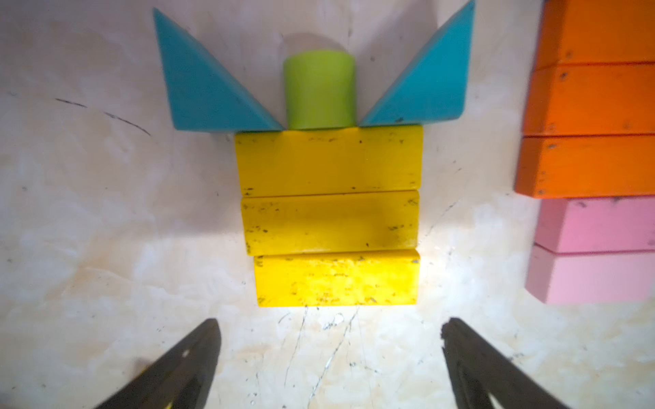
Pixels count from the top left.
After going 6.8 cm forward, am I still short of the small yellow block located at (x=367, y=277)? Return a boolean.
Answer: False
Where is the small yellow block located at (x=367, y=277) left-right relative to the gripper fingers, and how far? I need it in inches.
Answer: Right by 0.8 in
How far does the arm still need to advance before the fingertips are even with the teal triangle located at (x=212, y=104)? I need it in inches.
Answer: Roughly 1.4 in
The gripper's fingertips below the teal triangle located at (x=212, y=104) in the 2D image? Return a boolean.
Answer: True
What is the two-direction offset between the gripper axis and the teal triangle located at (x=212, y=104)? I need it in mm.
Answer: Left by 47 mm; up by 79 mm
